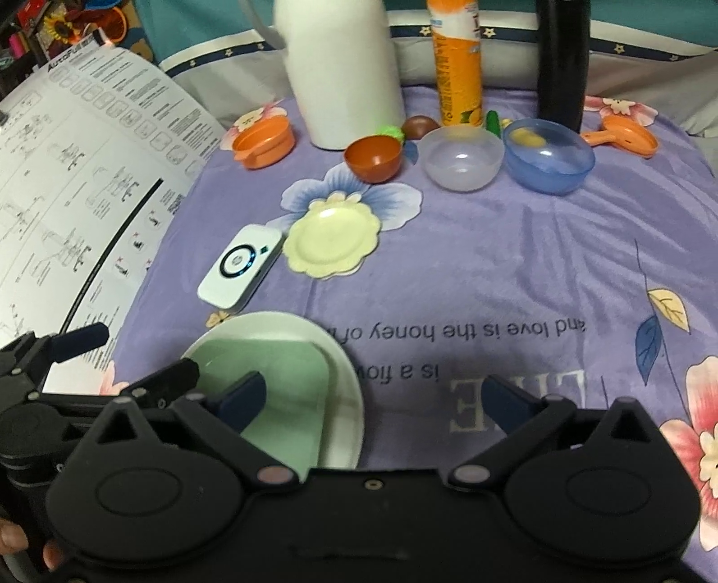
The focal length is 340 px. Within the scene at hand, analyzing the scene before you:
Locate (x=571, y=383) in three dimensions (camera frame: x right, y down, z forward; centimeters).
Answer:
(15.3, 6.6, 20.0)

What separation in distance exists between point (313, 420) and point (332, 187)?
267 mm

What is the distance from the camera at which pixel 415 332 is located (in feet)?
0.838

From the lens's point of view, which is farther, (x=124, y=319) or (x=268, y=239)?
(x=124, y=319)

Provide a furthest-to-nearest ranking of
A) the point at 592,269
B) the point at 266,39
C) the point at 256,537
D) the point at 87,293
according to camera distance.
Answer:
the point at 87,293
the point at 266,39
the point at 592,269
the point at 256,537

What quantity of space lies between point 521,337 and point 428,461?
0.115m

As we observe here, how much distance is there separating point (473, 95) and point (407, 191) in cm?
14.5

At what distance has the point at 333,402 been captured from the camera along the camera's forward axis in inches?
8.73

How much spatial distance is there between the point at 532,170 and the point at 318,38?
271 millimetres

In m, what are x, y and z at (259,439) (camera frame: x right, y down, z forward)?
(-0.074, 0.109, 0.222)

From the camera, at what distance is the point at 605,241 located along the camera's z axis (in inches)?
10.04

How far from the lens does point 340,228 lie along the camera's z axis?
1.095 ft

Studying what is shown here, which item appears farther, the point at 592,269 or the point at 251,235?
the point at 251,235

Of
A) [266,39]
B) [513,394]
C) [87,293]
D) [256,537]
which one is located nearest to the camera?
[256,537]

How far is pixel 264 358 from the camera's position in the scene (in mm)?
259

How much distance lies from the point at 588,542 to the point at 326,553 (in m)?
0.040

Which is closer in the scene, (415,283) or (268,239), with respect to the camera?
(415,283)

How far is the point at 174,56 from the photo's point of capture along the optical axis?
483 millimetres

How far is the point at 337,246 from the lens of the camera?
1.054 ft

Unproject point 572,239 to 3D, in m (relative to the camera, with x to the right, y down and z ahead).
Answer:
(0.200, -0.049, 0.266)

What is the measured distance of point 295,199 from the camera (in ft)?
1.259

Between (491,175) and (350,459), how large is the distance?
286 mm

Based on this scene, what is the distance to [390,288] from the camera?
0.284 metres
